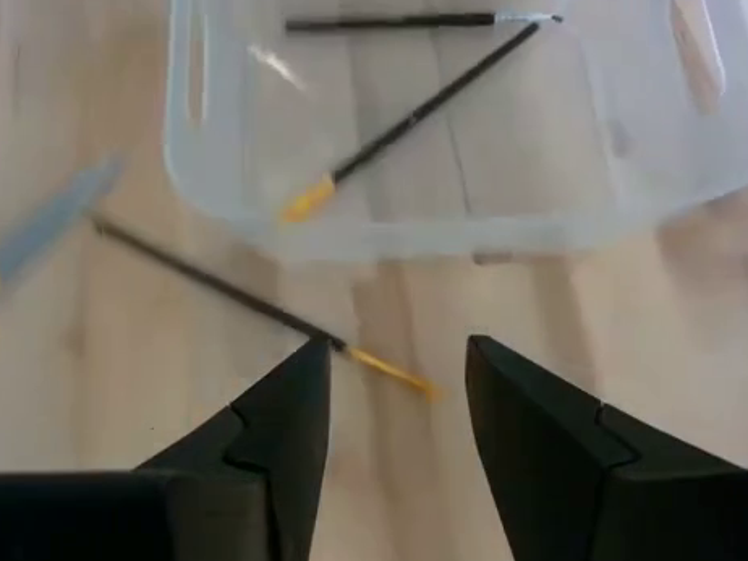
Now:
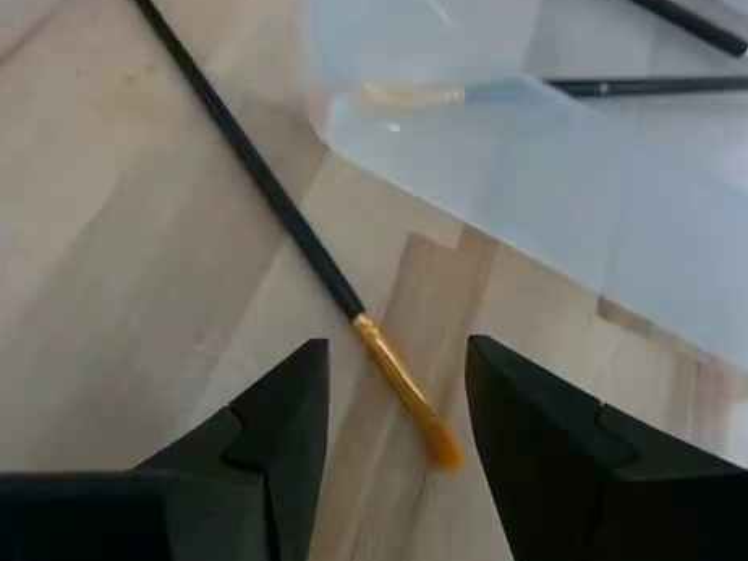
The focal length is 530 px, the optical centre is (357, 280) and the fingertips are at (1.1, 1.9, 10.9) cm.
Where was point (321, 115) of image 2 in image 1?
[258, 243]
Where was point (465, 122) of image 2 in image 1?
[345, 199]
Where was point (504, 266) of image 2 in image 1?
[411, 271]
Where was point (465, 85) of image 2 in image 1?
[329, 170]
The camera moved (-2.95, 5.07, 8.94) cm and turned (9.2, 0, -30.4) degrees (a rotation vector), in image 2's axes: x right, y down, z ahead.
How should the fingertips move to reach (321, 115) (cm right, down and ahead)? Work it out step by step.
In image 1: (258, 243)
Lens distortion: small
Corrected for the turn = (258, 243) rotated by (-9.2, 0, 30.4) degrees = (269, 279)
Disparity in y = 279 - 115 = 164 px
Pixels from centre = 279 - 280 = -1 px
Depth = (focal length * move down - pixels from centre * move ahead) / disparity = (530 * 5.07 - (-1) * 8.94) / 164 = (2687.1 - (-8.94)) / 164 = 2696.04 / 164 = 16.4 cm
Right of the camera = (x - centre x) * depth / focal length = (321 - 357) * 16.4 / 530 = -1.1 cm
Down from the camera = (y - centre y) * depth / focal length = (115 - 280) * 16.4 / 530 = -5.1 cm
Offset = (right, down, depth) - fingertips = (-1.1, -5.1, 16.4) - (1.1, 1.9, 10.9) = (-2.2, -7.0, 5.5) cm
Would closing now pinch that exact spot? no
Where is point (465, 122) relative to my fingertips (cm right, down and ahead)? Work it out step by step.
In image 1: (345, 199)
Lens distortion: small
Corrected for the turn = (345, 199) rotated by (-9.2, 0, 30.4) degrees = (365, 286)
Disparity in y = 286 - 122 = 164 px
Pixels from centre = 286 - 280 = 6 px
Depth = (focal length * move down - pixels from centre * move ahead) / disparity = (530 * 5.07 - 6 * 8.94) / 164 = (2687.1 - 53.64) / 164 = 2633.46 / 164 = 16.1 cm
Right of the camera = (x - centre x) * depth / focal length = (465 - 357) * 16.1 / 530 = 3.3 cm
Down from the camera = (y - centre y) * depth / focal length = (122 - 280) * 16.1 / 530 = -4.8 cm
Offset = (right, down, depth) - fingertips = (3.3, -4.8, 16.1) - (1.1, 1.9, 10.9) = (2.2, -6.7, 5.2) cm
Would closing now pinch that exact spot? no
